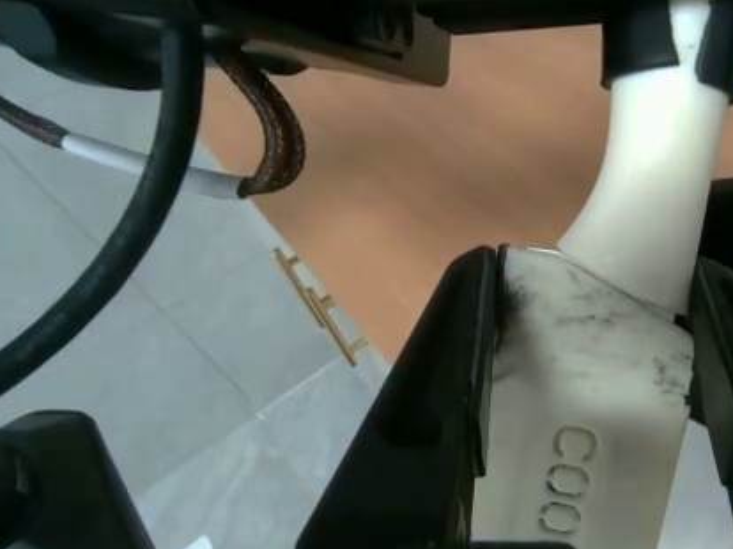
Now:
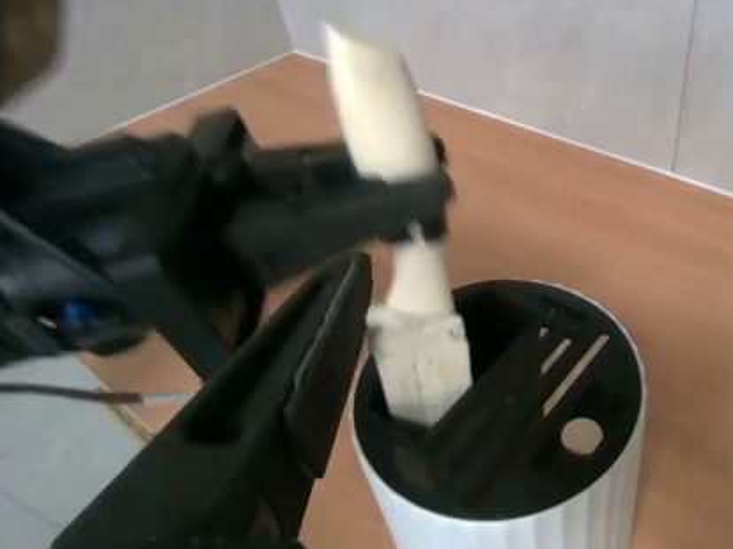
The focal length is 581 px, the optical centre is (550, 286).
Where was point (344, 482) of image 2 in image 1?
hidden
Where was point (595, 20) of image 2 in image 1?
out of view
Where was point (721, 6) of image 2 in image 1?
out of view
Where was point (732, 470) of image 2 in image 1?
out of view
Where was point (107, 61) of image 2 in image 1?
out of view
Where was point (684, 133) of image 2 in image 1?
out of view
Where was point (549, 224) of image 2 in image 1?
out of view
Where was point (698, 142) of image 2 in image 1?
out of view
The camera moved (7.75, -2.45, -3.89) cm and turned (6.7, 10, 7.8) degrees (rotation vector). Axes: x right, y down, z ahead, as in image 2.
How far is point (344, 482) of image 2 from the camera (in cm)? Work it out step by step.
In image 1: hidden, so can't triangulate
Depth by eye ~ 47.5 cm
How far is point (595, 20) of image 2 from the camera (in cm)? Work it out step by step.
In image 1: out of view, so can't triangulate
Depth by eye ~ 66.5 cm
